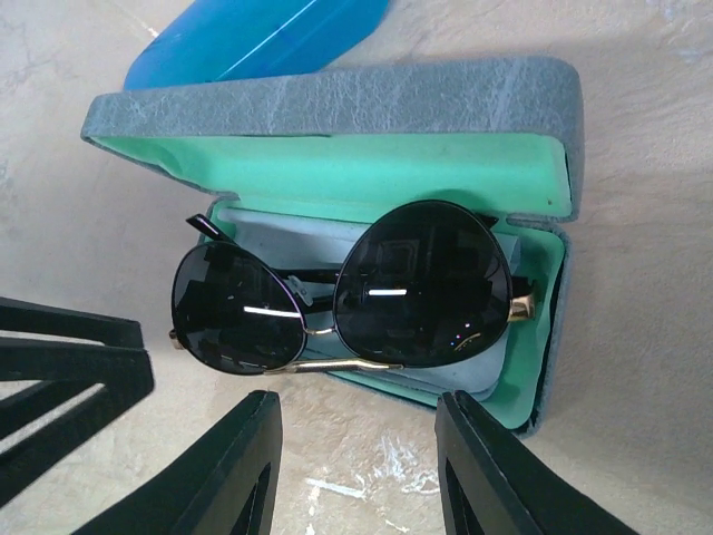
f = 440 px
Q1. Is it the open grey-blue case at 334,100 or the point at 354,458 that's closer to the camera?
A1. The open grey-blue case at 334,100.

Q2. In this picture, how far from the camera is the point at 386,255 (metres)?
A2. About 0.144 m.

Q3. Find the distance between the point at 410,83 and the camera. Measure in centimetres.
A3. About 9.3 cm.

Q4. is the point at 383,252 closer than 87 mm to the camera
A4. No.

